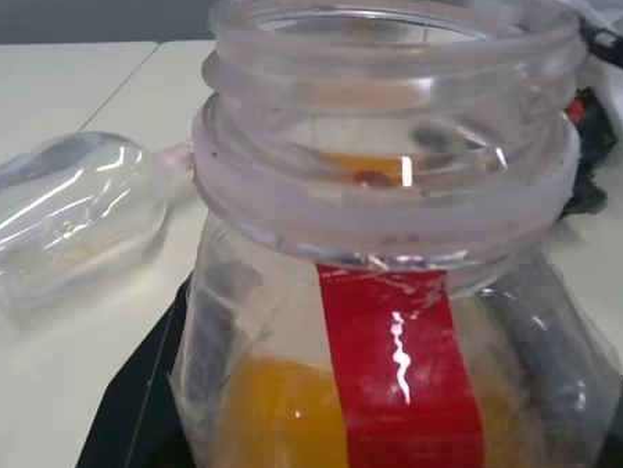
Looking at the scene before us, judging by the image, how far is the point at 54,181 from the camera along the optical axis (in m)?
0.236

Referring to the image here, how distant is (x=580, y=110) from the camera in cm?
25.4

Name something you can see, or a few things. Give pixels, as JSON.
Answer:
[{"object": "bottle", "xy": [393, 345]}]

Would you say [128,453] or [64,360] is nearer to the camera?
[128,453]

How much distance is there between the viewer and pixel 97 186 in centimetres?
24.4

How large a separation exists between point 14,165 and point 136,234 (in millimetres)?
61

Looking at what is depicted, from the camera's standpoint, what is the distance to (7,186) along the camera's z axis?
0.757ft

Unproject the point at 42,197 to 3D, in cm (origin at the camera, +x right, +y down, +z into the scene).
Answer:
(-11.5, -1.5, 23.2)

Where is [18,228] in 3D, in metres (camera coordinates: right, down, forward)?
(-0.122, -0.002, 0.226)

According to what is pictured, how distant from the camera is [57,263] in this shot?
9.24 inches

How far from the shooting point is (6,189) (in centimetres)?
23.0

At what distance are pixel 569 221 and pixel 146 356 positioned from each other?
0.271 meters

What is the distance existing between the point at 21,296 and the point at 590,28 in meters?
0.265

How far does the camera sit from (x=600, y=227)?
0.938 ft

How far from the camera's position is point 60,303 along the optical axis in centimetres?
25.6

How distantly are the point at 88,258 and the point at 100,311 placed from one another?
2.6cm

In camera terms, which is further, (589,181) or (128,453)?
(589,181)
